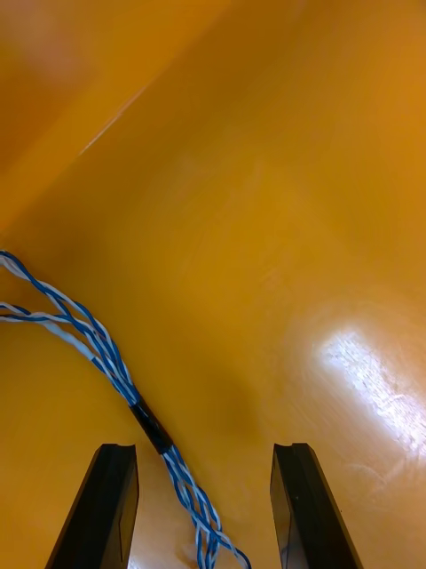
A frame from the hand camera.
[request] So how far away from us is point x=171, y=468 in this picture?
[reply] 11.7 cm
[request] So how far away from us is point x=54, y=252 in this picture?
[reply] 11.0 cm
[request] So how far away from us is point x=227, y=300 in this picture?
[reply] 11.5 cm
